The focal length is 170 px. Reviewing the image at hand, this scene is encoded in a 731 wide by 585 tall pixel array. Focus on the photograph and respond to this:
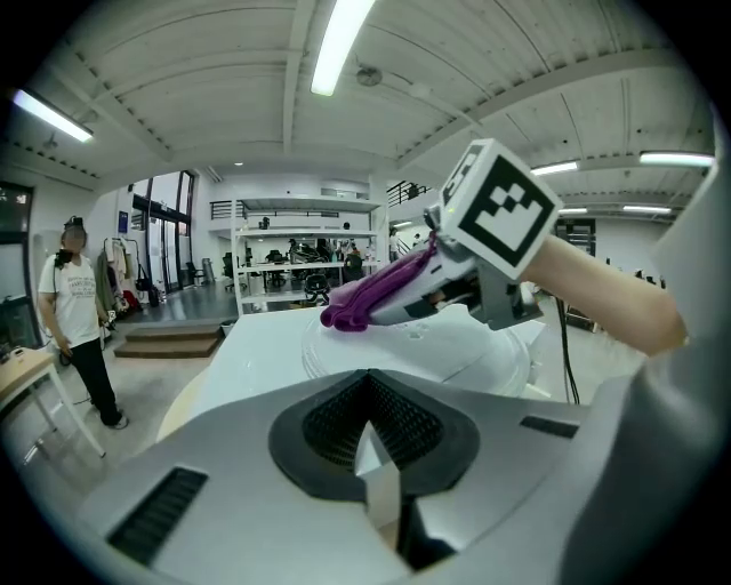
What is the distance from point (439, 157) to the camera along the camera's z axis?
7.971ft

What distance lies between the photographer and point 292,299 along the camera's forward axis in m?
1.953

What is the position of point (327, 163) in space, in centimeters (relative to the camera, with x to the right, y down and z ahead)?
(-61.0, -199.5, 239.6)

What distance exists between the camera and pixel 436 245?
149 millimetres

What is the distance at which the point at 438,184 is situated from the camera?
3.182m

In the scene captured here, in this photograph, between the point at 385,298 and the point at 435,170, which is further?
the point at 435,170

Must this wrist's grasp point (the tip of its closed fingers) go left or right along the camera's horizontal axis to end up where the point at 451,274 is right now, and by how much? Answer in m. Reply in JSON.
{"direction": "right", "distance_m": 0.057}

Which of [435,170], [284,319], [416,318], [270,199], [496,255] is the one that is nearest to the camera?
[496,255]

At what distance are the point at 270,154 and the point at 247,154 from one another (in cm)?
34.4

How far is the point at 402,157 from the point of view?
99.77 inches

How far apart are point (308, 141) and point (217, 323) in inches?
121.18

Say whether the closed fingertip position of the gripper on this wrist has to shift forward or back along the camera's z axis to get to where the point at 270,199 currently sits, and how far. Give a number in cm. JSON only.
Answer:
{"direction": "forward", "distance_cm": 169.3}

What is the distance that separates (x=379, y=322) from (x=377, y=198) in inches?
119.34

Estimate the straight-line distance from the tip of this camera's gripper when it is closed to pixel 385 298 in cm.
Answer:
7.9

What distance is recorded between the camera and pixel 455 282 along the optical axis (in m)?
0.133

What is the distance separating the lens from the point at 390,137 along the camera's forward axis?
2032mm

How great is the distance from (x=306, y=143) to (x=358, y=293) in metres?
3.043

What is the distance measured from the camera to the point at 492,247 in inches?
3.60

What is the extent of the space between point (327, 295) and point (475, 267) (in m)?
2.081

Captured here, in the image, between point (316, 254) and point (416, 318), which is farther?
point (316, 254)

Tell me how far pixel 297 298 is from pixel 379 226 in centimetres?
159.8

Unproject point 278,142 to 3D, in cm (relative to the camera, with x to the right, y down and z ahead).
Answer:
(-128.2, -214.7, 192.7)

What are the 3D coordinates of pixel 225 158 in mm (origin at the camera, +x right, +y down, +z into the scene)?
(-2017, -1875, 1718)

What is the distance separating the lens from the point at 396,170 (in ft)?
9.033

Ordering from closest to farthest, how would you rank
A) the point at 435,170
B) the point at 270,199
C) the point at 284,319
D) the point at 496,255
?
the point at 496,255 < the point at 284,319 < the point at 270,199 < the point at 435,170

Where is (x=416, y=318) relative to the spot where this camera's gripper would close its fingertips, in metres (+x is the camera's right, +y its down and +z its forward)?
(0.040, -0.025, 0.047)

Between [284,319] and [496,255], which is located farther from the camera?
[284,319]
